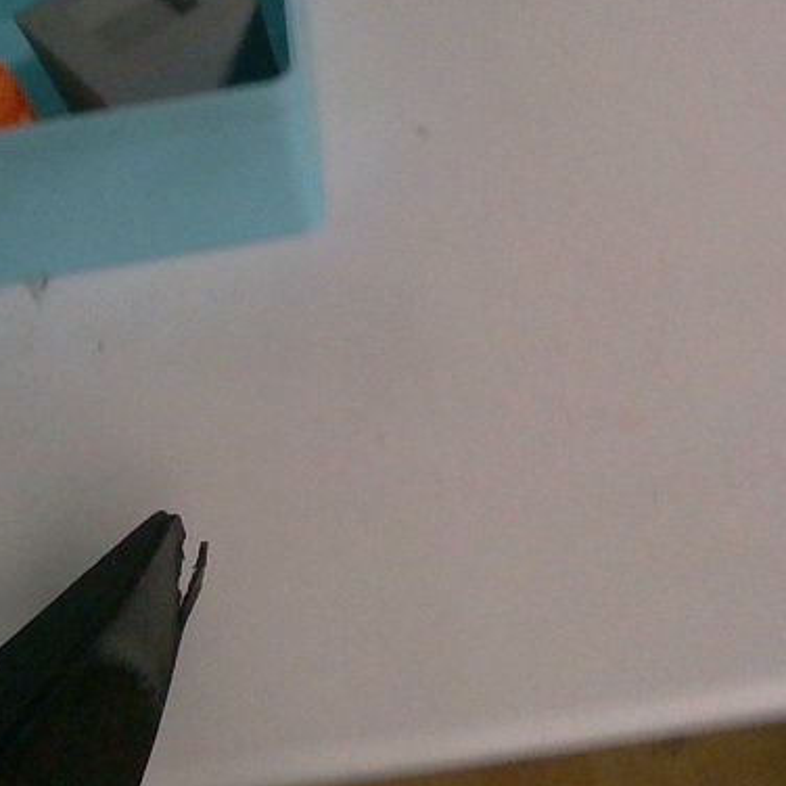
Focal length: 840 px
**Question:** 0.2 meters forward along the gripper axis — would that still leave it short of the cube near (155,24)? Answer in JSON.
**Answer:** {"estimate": true}

